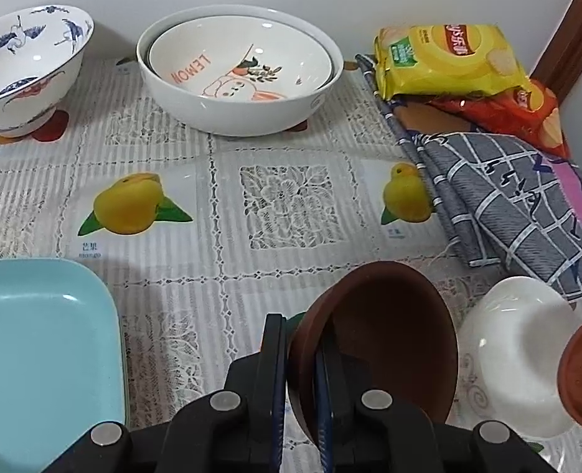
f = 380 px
camera-nearest of the dark brown bowl located at x=383, y=344 and pixel x=282, y=84 ... The dark brown bowl located at x=383, y=344
pixel x=197, y=394 observed depth ... 0.219 m
nearer of pixel x=205, y=201 and pixel x=323, y=46 ... Pixel x=205, y=201
depth at pixel x=229, y=201 ... 0.302 m
depth at pixel x=234, y=37 ... 0.384 m
the dark brown bowl located at x=383, y=344 ↔ pixel x=229, y=201 distance ... 0.197 m
